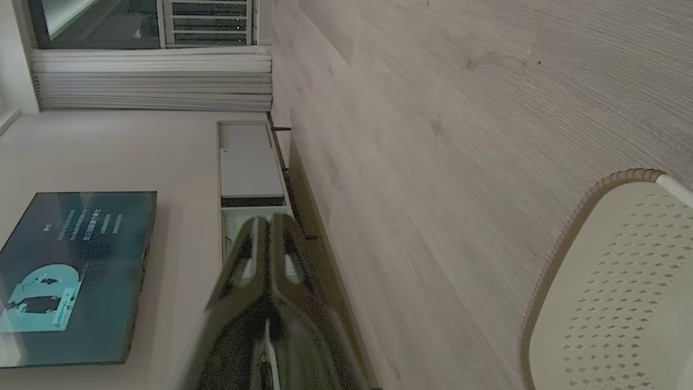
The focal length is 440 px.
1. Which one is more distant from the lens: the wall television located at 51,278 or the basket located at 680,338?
My answer is the wall television.
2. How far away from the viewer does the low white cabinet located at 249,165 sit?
Roughly 241.5cm.
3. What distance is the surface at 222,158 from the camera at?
Approximately 245.9cm.
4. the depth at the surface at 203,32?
Around 407.3cm.
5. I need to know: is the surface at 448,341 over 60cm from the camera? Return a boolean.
True
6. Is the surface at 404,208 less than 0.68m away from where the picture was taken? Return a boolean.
False
